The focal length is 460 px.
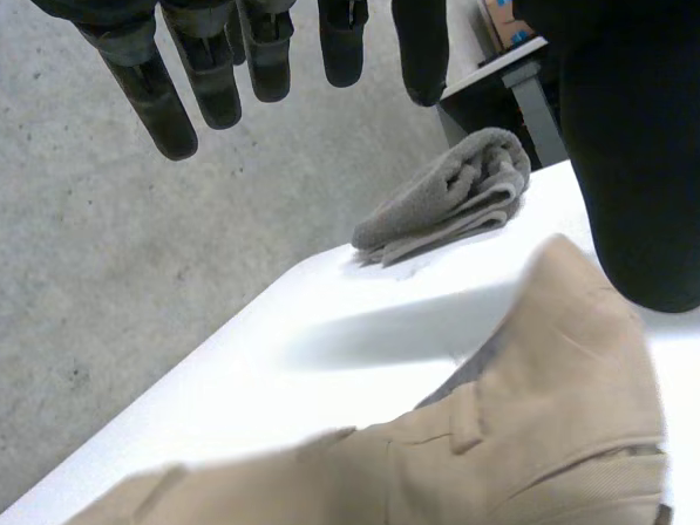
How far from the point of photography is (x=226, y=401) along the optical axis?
44.7cm

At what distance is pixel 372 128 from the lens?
1.261 metres

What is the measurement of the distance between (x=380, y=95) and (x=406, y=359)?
44.99 inches

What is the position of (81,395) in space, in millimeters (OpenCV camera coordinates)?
(-341, 169, 586)

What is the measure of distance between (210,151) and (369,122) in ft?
1.829

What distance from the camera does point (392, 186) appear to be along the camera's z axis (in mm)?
1267

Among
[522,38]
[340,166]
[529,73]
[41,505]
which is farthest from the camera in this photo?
[522,38]

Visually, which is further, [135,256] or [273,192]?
[273,192]

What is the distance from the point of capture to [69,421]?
570mm

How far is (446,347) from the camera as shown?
331 mm

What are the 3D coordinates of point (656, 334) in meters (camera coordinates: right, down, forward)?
(0.160, 0.038, 0.236)

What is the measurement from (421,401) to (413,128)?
1271mm

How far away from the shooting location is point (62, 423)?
0.564 metres

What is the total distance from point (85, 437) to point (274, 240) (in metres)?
0.452

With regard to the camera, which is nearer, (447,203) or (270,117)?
(447,203)

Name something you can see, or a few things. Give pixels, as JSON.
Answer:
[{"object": "beige fabric", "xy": [508, 445]}]

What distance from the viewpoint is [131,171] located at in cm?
70.9

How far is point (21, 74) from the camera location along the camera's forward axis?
623 millimetres
